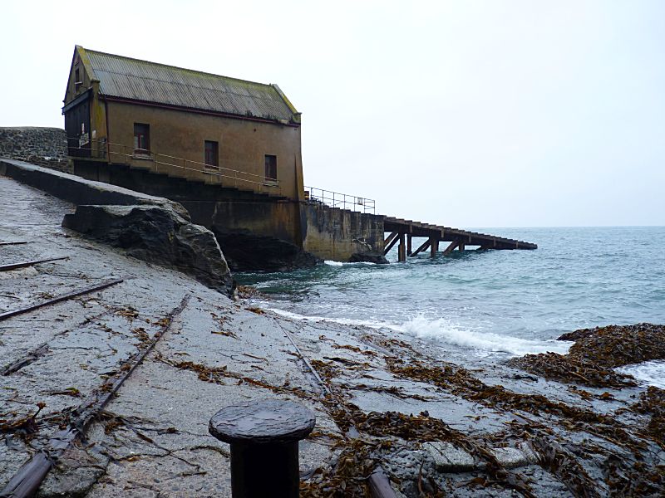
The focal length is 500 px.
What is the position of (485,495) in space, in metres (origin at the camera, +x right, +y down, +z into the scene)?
(0.82, 1.34, 2.69)

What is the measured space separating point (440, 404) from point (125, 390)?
2564 mm

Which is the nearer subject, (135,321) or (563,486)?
(563,486)

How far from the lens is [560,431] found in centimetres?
400

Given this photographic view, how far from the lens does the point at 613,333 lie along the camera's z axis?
10562 mm

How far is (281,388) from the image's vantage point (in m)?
4.09

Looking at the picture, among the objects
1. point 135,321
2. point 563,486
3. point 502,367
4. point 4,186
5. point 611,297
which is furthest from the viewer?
point 611,297

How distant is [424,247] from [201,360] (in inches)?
1374

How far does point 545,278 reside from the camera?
2345cm

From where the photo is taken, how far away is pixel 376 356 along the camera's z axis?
6574 millimetres

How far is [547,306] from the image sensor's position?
16156mm

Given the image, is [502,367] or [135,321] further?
[502,367]

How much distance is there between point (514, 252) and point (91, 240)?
1479 inches

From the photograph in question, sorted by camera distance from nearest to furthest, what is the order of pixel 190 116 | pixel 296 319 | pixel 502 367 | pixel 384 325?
pixel 502 367, pixel 296 319, pixel 384 325, pixel 190 116

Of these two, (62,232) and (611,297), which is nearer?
(62,232)

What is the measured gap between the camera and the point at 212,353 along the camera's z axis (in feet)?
15.7

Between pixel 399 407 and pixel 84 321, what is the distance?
3.14 meters

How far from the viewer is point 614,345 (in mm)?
9094

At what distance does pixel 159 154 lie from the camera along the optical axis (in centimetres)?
2291

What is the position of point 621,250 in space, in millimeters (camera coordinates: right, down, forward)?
(26958, 116, 46438)

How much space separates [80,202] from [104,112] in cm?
1188

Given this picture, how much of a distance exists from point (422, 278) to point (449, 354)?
1465 cm

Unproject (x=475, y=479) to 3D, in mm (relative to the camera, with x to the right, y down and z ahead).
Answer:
(798, 1291, 2785)
